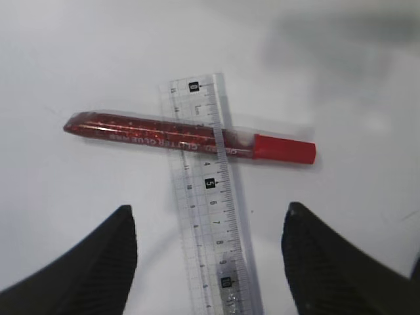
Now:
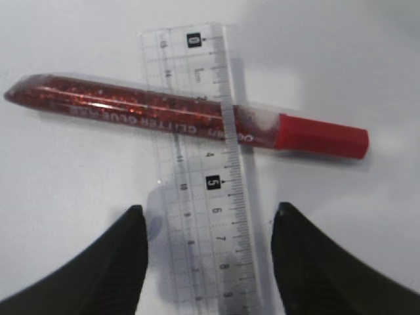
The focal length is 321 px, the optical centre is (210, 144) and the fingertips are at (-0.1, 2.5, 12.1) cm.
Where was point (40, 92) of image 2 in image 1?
[88, 125]
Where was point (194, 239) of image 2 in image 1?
[198, 223]
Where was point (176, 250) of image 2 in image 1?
[185, 232]
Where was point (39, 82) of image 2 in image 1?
[86, 117]
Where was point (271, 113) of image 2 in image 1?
[248, 133]
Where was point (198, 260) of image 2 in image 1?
[201, 238]
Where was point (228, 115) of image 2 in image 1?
[218, 136]
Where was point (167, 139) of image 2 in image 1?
[177, 154]
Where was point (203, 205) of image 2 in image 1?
[204, 199]
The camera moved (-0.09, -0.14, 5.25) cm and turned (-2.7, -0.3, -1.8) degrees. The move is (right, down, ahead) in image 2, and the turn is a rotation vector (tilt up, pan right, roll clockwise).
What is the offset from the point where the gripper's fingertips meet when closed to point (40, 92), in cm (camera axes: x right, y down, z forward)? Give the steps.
Match in image 1: (88, 125)
Lens distortion: small
With the camera's turn undone = (88, 125) rotated by (2.7, 0.3, 1.8) degrees = (90, 106)
Shift in x = 90 − 40 = 50 px
Pixels from centre = 90 − 210 = -120 px
Depth = (focal length × move right − pixels from centre × move ahead) ÷ shift = (321 × (-0.09) − (-120) × 5.25) ÷ 50 = (-28.89 − (-630)) ÷ 50 = 601.11 ÷ 50 = 12.0 cm
Right of the camera = (x − centre x) × depth ÷ focal length = (40 − 210) × 12.0 ÷ 321 = -6.4 cm
Down from the camera = (y − centre y) × depth ÷ focal length = (92 − 144) × 12.0 ÷ 321 = -1.9 cm
Offset = (right, down, depth) − fingertips = (-6.4, -1.9, 12.0) − (-0.1, 2.5, 12.1) = (-6.3, -4.4, -0.1) cm
Is that point where the fingertips would close? no
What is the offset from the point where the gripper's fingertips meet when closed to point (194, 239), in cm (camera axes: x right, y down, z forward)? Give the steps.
Match in image 1: (198, 223)
Lens distortion: small
With the camera's turn undone = (198, 223) rotated by (2.7, 0.3, 1.8) degrees = (198, 207)
Shift in y = 207 − 239 = -32 px
Pixels from centre = 207 − 144 = 63 px
Depth = (focal length × move down − pixels from centre × move ahead) ÷ shift = (321 × (-0.14) − 63 × 5.25) ÷ (-32) = (-44.94 − 330.75) ÷ (-32) = -375.69 ÷ (-32) = 11.7 cm
Right of the camera = (x − centre x) × depth ÷ focal length = (194 − 210) × 11.7 ÷ 321 = -0.6 cm
Down from the camera = (y − centre y) × depth ÷ focal length = (239 − 144) × 11.7 ÷ 321 = 3.5 cm
Offset = (right, down, depth) − fingertips = (-0.6, 3.5, 11.7) − (-0.1, 2.5, 12.1) = (-0.5, 1.0, -0.4) cm
Is that point where the fingertips would close? yes
